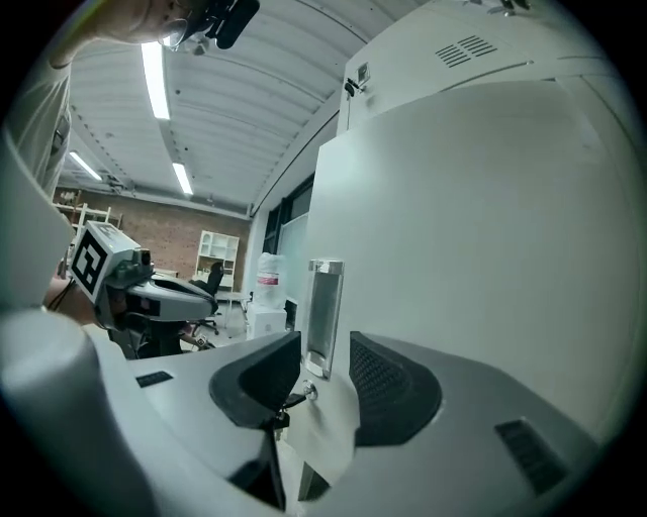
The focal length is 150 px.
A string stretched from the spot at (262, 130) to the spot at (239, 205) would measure 2.87 m.
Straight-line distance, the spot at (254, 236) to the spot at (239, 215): 1.10 m.
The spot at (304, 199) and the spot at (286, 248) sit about 0.86 m from each other.
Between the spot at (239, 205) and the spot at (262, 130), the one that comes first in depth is the spot at (262, 130).
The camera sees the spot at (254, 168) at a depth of 2.37 m.
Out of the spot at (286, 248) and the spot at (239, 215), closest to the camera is the spot at (286, 248).
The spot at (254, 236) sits 3.51 m from the camera.
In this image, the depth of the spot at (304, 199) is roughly 2.35 m.
